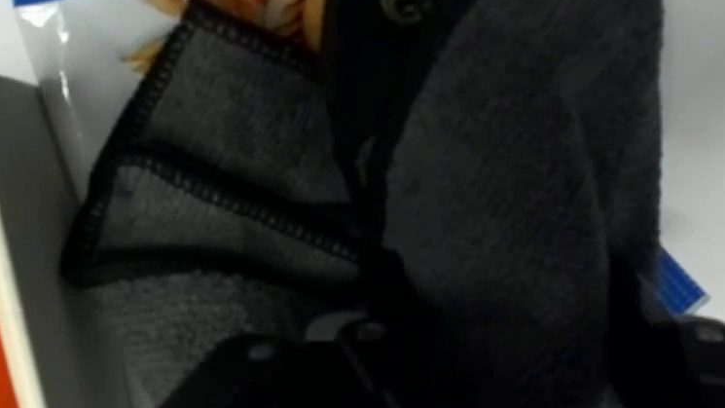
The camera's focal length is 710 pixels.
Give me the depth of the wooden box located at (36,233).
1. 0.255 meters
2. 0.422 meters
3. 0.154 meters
3
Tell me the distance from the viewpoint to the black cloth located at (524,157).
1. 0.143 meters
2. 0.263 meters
1
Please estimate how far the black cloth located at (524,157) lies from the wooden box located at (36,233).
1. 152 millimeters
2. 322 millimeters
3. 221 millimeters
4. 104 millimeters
4
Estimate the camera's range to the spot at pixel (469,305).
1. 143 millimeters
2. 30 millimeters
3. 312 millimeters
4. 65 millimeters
1
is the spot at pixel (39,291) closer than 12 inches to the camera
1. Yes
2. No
1
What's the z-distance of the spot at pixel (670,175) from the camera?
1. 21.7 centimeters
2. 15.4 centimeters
1
